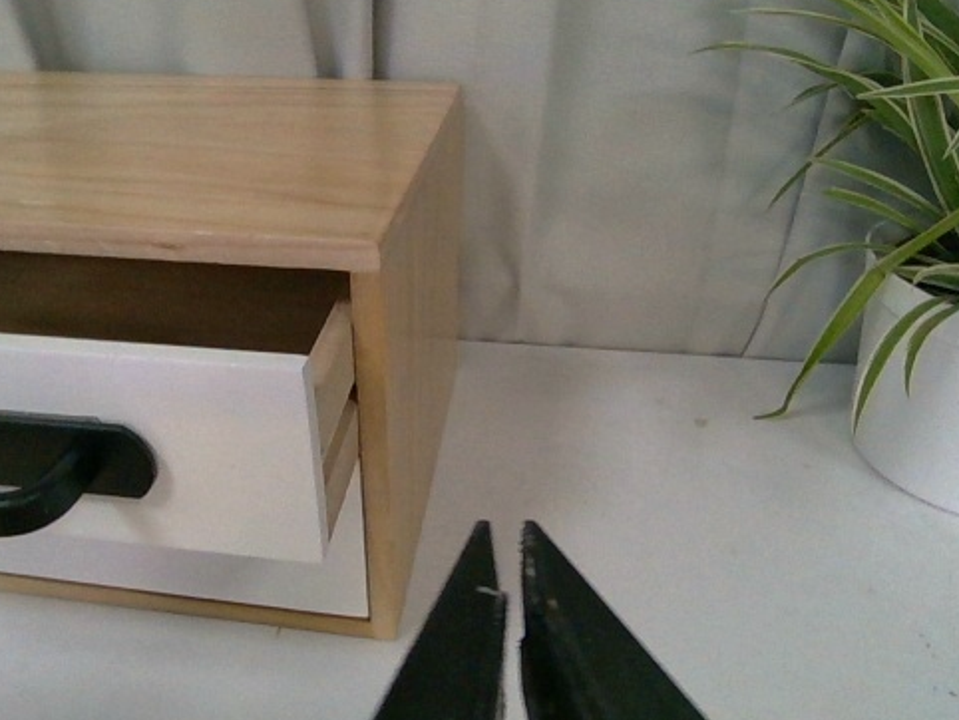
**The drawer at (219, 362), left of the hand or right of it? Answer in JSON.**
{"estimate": "left"}

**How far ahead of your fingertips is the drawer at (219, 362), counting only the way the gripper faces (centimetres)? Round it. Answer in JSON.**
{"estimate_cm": 13}

